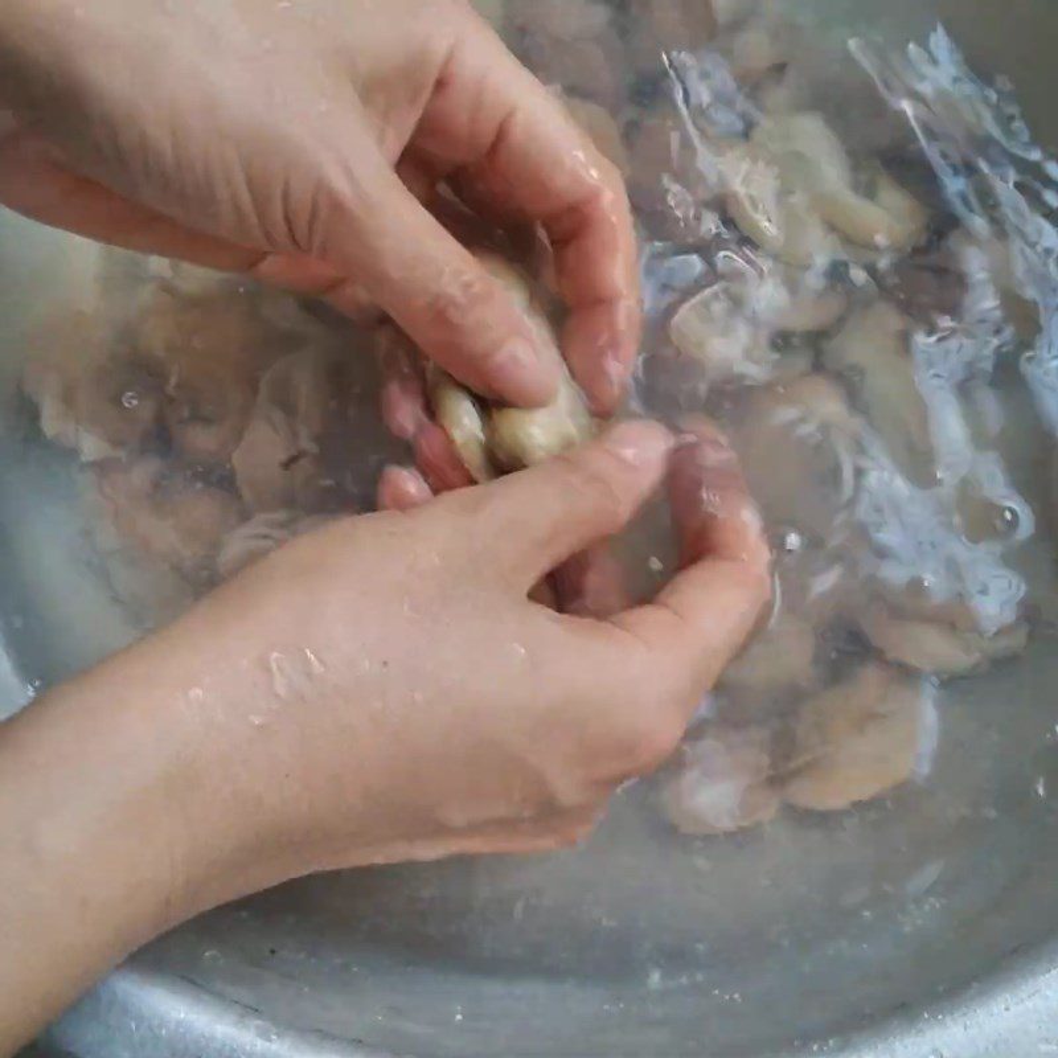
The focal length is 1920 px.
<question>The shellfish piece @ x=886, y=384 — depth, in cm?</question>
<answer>49.7 cm</answer>
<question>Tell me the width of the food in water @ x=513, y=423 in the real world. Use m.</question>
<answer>0.038 m</answer>
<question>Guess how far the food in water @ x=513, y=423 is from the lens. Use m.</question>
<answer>0.455 m</answer>
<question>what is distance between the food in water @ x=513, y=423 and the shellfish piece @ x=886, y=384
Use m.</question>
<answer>0.106 m</answer>
